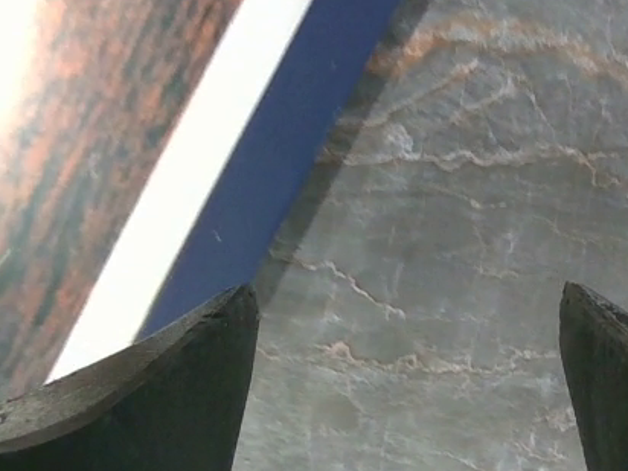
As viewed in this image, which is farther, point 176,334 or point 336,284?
point 336,284

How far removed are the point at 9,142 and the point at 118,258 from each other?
0.04 meters

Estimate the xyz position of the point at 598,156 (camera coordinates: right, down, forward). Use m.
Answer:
(0.091, -0.026, 0.201)

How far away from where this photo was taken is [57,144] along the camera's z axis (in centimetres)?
19.9

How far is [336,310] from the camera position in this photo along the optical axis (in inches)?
8.33

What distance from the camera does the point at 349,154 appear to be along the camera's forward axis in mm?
200

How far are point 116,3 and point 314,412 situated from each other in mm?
137

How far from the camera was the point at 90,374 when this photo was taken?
0.323 feet

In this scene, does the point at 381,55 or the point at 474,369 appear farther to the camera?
the point at 474,369

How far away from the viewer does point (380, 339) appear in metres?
0.21

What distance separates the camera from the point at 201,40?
19.2 centimetres

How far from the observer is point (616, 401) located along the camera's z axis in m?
0.10

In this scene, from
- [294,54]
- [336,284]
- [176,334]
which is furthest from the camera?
[336,284]

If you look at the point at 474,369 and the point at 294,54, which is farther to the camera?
the point at 474,369

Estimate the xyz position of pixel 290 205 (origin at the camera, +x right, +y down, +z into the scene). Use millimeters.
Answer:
(-6, -9, 204)

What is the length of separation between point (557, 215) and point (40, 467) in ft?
0.57

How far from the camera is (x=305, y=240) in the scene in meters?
0.21

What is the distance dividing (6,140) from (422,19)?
0.12 m

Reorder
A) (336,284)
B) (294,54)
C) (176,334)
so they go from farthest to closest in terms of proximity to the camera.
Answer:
(336,284), (294,54), (176,334)

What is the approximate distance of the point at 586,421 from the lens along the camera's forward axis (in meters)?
0.12

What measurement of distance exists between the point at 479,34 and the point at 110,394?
15.1 centimetres

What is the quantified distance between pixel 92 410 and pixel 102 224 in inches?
5.01

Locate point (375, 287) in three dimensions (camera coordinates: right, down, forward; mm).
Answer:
(20, 16, 210)
